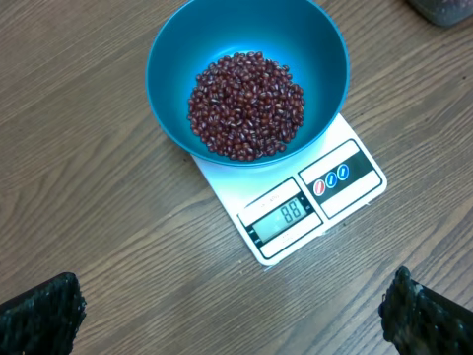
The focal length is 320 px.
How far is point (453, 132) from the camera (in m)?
0.340
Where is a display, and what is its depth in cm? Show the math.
Pixel: (289, 213)
Endpoints: (258, 234), (301, 205)
Apparent size = sqrt((301 - 258)^2 + (234 - 205)^2) = 52 px
Physical size: about 5.2 cm
Distance from the camera = focal length * physical size / apparent size = 320 * 5.2 / 52 = 32.0 cm
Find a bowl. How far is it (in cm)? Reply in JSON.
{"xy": [287, 29], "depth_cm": 31.0}
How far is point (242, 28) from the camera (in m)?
0.319
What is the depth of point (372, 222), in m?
0.324
